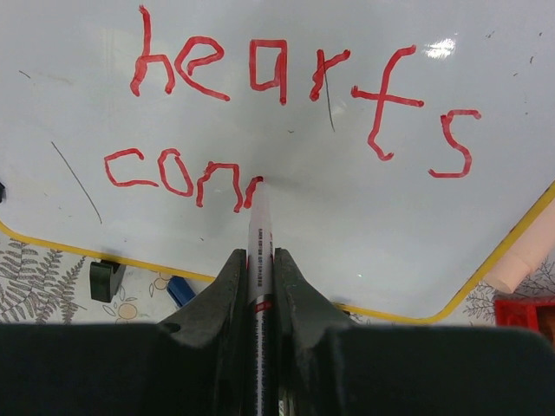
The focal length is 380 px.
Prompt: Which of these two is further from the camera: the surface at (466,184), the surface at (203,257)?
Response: the surface at (203,257)

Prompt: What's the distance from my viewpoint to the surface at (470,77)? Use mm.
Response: approximately 154 mm

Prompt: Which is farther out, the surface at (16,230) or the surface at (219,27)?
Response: the surface at (16,230)

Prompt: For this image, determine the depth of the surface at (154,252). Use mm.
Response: approximately 237 mm

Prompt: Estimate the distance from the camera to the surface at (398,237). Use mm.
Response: approximately 210 mm

